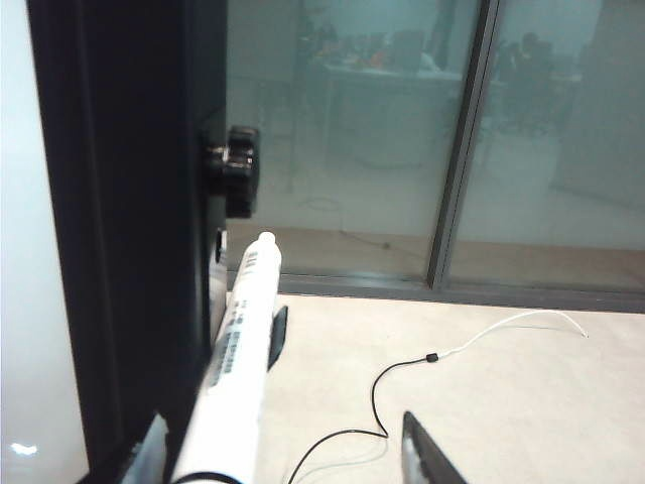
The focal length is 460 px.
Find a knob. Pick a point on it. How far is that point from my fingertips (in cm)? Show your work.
Where the fingertips would meet: at (285, 419), depth: about 9.6 cm
Knob: at (232, 163), depth: about 10.4 cm
Ahead = object depth - fingertip depth = 10.4 - 9.6 = 0.8 cm
Right of the fingertips: about -1.3 cm
Down from the fingertips: about -5.5 cm
Distance = sqrt(ahead^2 + right^2 + down^2) = sqrt(0.8^2 + (-1.3)^2 + (-5.5)^2) = 5.7 cm
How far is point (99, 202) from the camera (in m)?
0.100
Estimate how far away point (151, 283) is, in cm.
10.6
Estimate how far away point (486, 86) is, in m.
1.462
